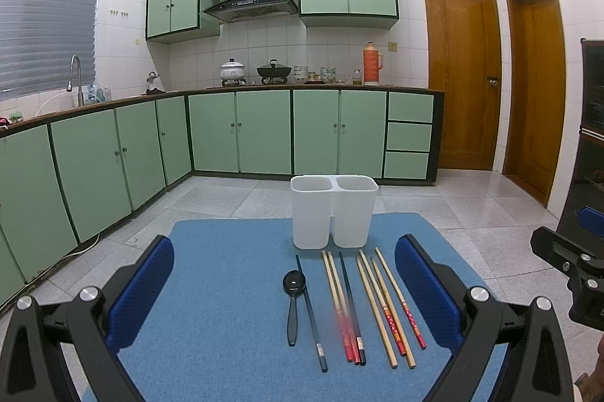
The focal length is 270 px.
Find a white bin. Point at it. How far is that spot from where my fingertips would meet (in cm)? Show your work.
Where the fingertips would meet: at (284, 235), depth ≈ 13.1 cm
White bin: at (311, 192), depth ≈ 43.3 cm
Ahead = object depth - fingertip depth = 43.3 - 13.1 = 30.2 cm
Right of the fingertips ≈ 4.2 cm
Down from the fingertips ≈ 0.8 cm
Straight-line distance = sqrt(ahead^2 + right^2 + down^2) = sqrt(30.2^2 + 4.2^2 + 0.8^2) = 30.5 cm
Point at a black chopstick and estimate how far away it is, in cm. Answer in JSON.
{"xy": [350, 298], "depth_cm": 34.6}
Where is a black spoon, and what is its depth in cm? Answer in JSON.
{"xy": [294, 281], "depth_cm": 37.2}
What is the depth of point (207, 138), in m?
2.268
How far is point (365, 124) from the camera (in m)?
1.952
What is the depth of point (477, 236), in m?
1.242
